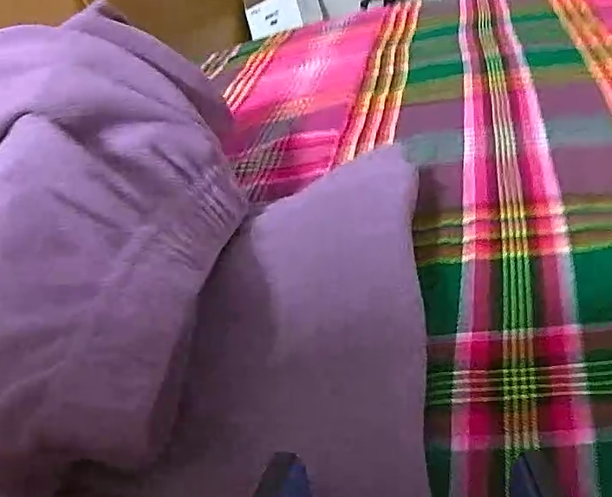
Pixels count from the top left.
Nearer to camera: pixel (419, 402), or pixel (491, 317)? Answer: Pixel (419, 402)
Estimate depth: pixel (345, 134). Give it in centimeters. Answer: About 28.8 centimetres
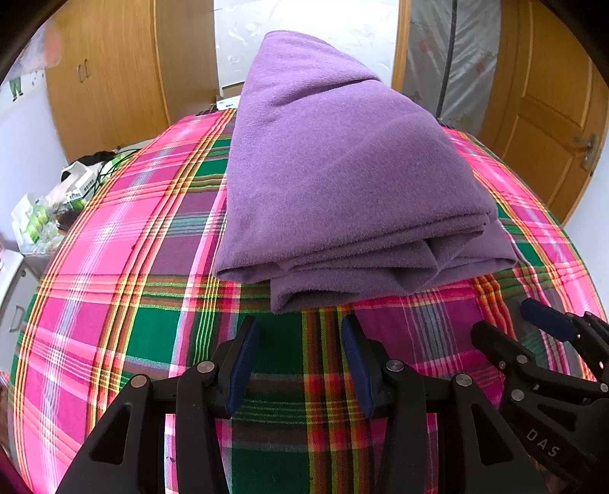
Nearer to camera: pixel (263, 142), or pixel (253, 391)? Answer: Pixel (253, 391)
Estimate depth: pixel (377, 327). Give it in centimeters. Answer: About 12.7 centimetres
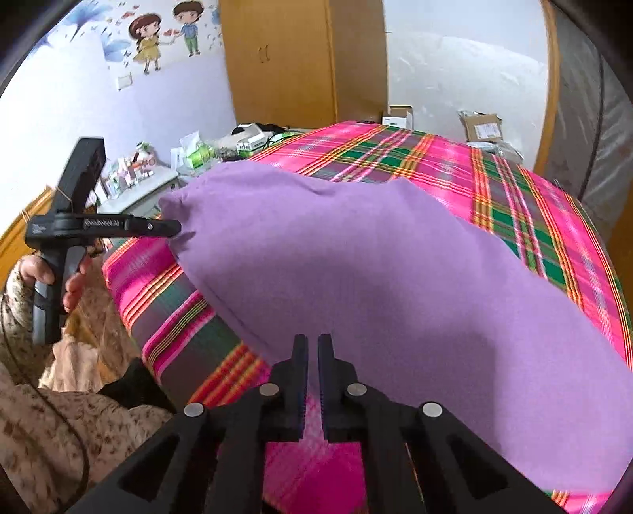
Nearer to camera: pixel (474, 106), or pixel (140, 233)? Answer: Pixel (140, 233)
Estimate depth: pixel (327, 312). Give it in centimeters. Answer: About 16.6 centimetres
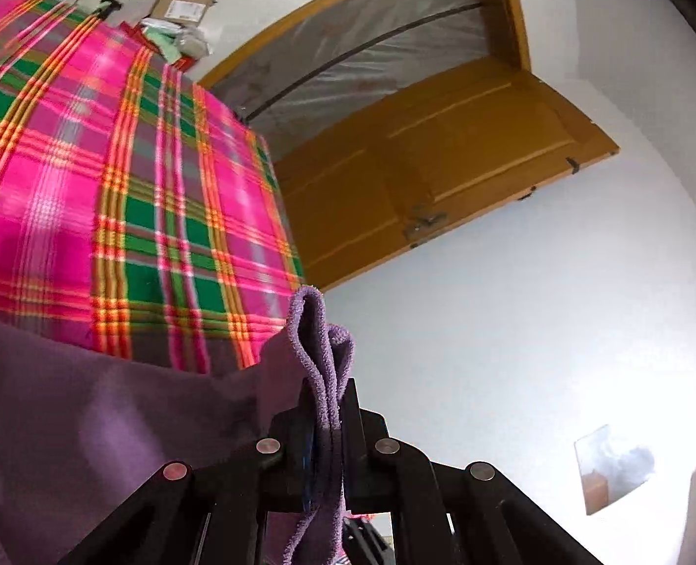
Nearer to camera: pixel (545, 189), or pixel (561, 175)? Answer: Pixel (561, 175)
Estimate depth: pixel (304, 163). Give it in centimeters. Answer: About 170.3 centimetres
